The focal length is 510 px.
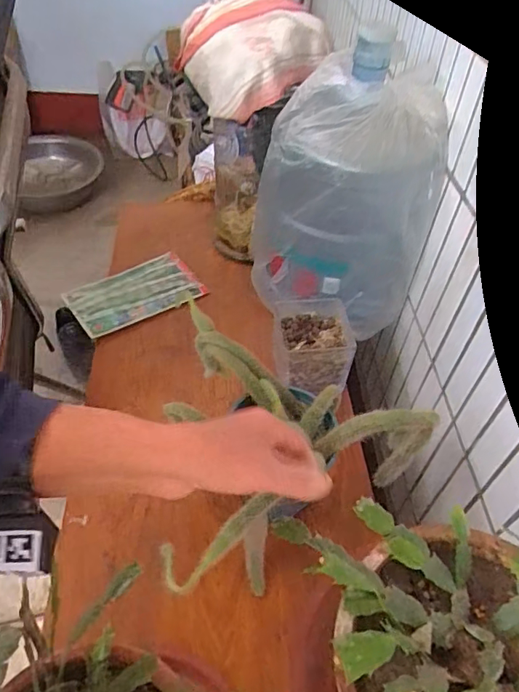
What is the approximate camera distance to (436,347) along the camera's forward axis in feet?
2.710

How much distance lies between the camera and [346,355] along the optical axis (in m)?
0.825

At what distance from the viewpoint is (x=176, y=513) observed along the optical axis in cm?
71.9

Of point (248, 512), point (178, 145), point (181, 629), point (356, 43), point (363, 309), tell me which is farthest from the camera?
point (178, 145)

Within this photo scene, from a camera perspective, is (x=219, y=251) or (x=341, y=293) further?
(x=219, y=251)

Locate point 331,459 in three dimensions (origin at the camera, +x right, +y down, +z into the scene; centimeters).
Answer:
(9.0, 14.2, 63.8)

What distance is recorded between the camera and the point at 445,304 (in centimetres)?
79.4

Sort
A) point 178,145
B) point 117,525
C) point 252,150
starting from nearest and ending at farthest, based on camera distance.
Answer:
point 117,525 → point 252,150 → point 178,145

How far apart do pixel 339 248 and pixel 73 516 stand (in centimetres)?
57.3

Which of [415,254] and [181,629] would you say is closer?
[181,629]

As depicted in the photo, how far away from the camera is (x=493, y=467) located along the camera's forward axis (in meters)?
0.640

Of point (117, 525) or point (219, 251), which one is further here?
point (219, 251)

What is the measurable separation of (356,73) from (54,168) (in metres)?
1.753

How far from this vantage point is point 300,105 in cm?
78.4

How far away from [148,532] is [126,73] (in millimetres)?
2042

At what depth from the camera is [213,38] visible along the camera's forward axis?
0.842 metres

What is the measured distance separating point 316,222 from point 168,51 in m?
1.649

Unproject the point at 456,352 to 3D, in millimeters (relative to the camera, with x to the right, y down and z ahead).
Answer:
(295, 9, 763)

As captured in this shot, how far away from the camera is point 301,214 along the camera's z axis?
83.7cm

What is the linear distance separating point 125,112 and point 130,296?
152.9 cm

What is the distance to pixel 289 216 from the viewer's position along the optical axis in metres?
0.866

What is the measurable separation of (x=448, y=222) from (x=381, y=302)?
200 millimetres

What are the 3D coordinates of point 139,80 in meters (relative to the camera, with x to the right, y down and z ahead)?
(-0.492, -1.094, 2.093)
